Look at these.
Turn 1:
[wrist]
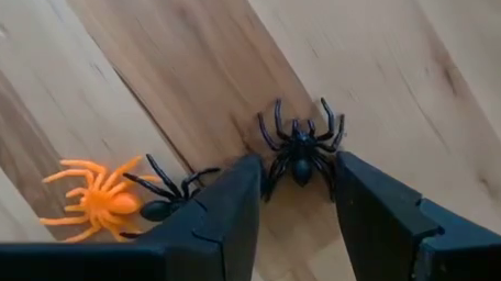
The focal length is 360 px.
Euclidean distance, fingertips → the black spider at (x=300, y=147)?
16 mm
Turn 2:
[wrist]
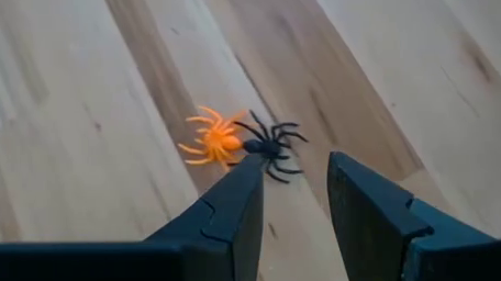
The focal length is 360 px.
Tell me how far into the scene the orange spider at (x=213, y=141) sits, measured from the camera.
158 mm
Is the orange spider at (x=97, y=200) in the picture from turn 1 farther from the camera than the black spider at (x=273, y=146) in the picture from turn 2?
nope
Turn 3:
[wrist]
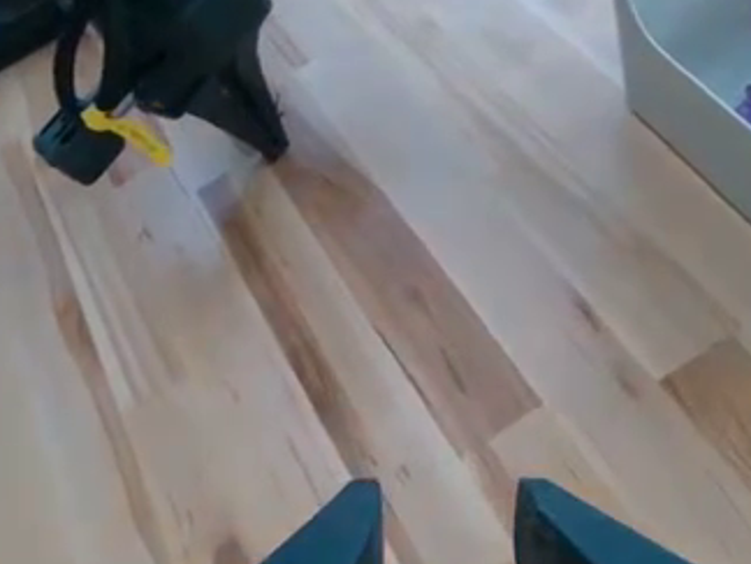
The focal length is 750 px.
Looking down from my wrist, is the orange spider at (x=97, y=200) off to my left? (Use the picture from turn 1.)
yep
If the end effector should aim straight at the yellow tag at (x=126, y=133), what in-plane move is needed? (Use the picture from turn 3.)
left by 141 mm; up by 40 mm
